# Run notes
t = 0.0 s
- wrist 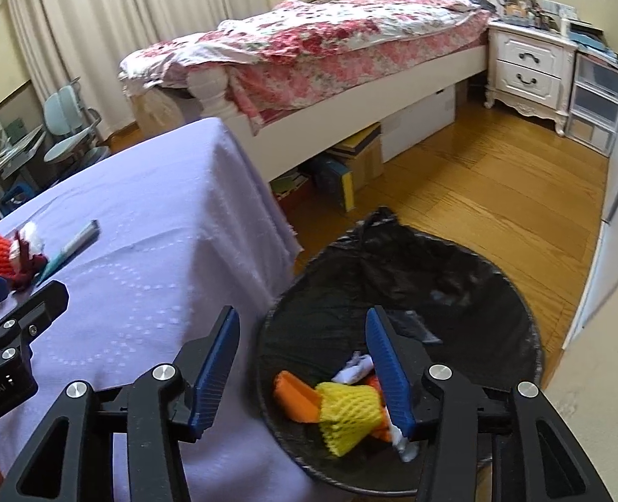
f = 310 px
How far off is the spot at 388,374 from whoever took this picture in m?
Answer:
Roughly 0.089 metres from the viewpoint.
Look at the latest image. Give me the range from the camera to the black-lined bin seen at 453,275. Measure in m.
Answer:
Approximately 0.321 metres.
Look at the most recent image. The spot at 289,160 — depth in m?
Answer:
That's 0.890 metres.
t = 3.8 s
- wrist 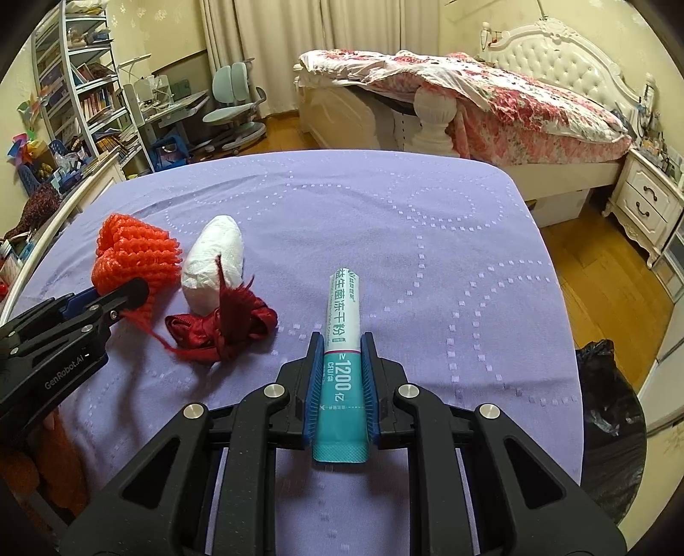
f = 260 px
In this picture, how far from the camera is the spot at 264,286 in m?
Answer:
0.168 metres or so.
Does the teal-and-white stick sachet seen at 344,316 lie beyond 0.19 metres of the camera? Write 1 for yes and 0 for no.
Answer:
0
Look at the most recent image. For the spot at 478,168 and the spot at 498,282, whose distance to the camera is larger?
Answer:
Farther: the spot at 478,168
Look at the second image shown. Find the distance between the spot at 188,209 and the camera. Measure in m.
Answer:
That's 0.252 metres.
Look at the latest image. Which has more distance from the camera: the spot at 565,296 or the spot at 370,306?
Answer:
That would be the spot at 565,296.
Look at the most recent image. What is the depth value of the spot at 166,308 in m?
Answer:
Looks like 0.162 metres.
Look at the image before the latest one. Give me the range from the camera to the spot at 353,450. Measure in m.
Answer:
Roughly 0.268 metres from the viewpoint.
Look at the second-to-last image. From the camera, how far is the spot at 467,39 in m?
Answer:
Somewhere near 1.102 metres.
